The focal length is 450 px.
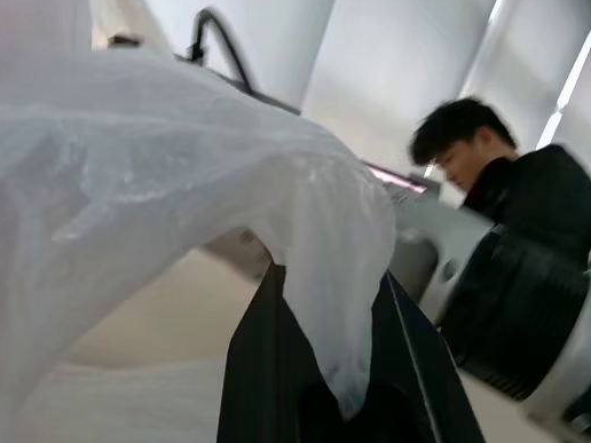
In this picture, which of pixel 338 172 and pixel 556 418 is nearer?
pixel 338 172

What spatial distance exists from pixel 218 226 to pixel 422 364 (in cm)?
4.4

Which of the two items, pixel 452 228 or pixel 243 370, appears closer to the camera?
pixel 243 370

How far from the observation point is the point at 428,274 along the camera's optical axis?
0.497 feet

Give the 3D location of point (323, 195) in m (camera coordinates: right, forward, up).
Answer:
(0.004, 0.073, 0.004)

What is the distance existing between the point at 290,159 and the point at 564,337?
11.2 centimetres

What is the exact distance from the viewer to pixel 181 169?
3.38 inches

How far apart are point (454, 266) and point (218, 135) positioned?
0.095 meters

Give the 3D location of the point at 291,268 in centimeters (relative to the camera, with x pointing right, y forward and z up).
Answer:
(-0.1, 6.9, -0.7)

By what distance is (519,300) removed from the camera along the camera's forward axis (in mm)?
142

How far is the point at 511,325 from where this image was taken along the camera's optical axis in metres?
0.142

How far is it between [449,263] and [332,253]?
0.295 ft

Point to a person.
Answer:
[523, 180]

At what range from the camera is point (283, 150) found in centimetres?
7.7

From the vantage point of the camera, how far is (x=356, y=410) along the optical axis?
0.064 m

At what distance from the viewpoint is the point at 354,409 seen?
0.209 ft

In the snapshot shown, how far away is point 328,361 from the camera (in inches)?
2.52

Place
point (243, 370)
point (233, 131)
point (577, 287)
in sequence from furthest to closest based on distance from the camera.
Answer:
1. point (577, 287)
2. point (233, 131)
3. point (243, 370)
